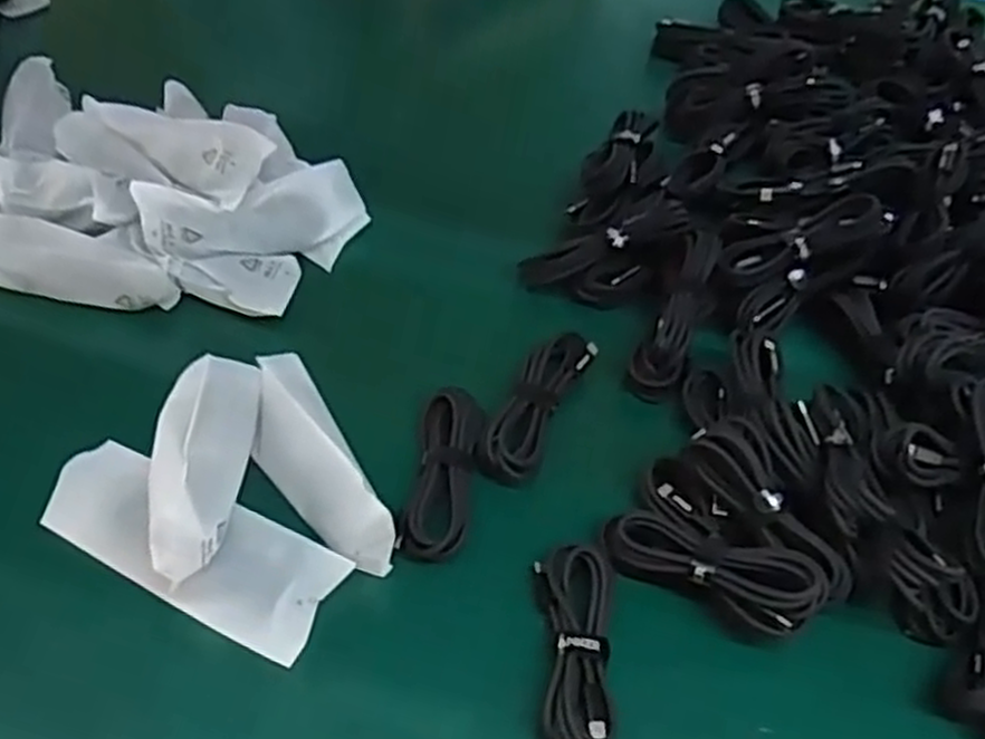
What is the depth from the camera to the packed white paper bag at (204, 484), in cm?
46.2
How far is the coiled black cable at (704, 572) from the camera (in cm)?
44.2
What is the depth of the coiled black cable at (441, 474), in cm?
48.3
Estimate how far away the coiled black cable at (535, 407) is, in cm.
51.4
